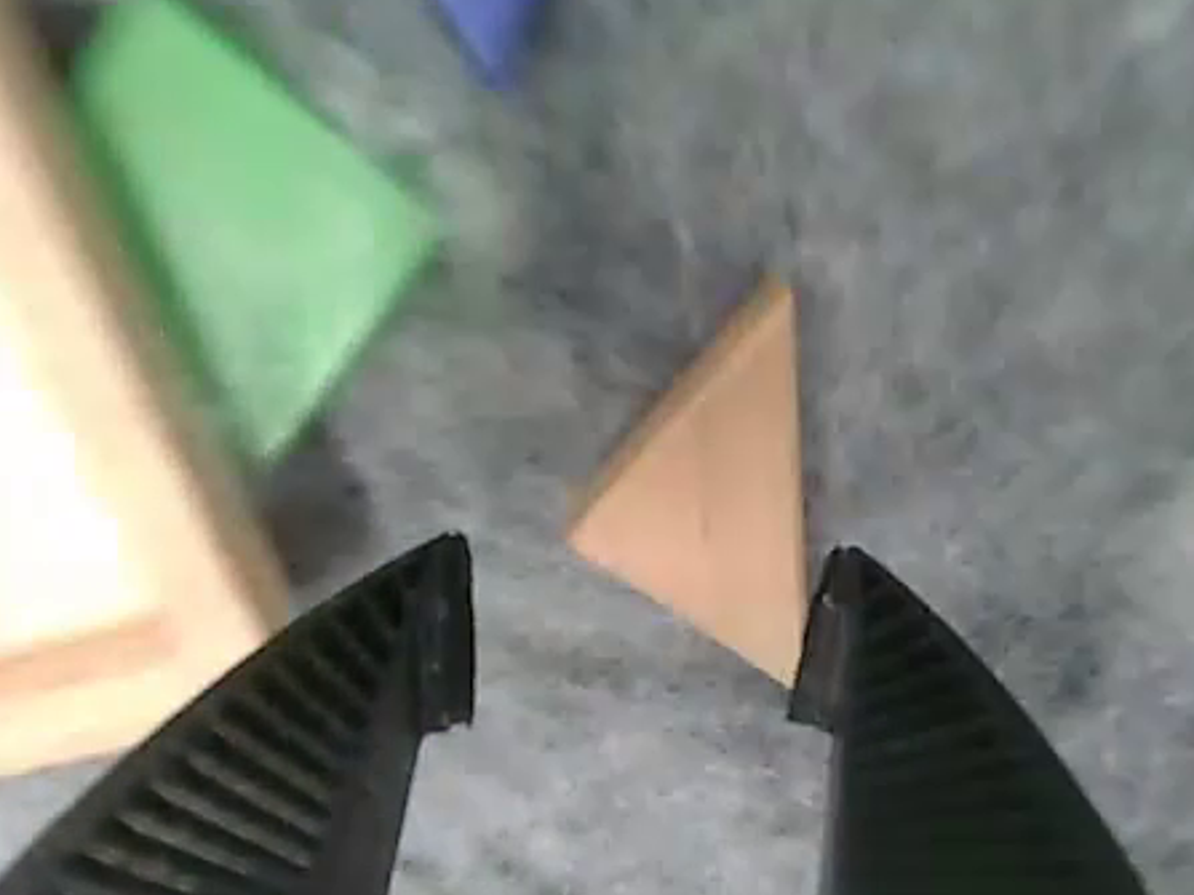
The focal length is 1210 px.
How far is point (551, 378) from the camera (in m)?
0.13
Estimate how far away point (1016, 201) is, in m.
0.12
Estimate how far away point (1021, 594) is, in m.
0.14
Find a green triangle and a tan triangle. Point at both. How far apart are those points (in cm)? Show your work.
Green triangle: at (273, 244), depth ~ 11.6 cm
Tan triangle: at (690, 511), depth ~ 12.8 cm
Gap across the image ~ 4.9 cm
Depth gap = 12.8 - 11.6 = 1.2 cm
Distance = sqrt(gap across the image**2 + depth gap**2) = sqrt(4.9**2 + 1.2**2) = 5.0 cm
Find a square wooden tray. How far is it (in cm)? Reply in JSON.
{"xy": [73, 570], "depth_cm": 13.9}
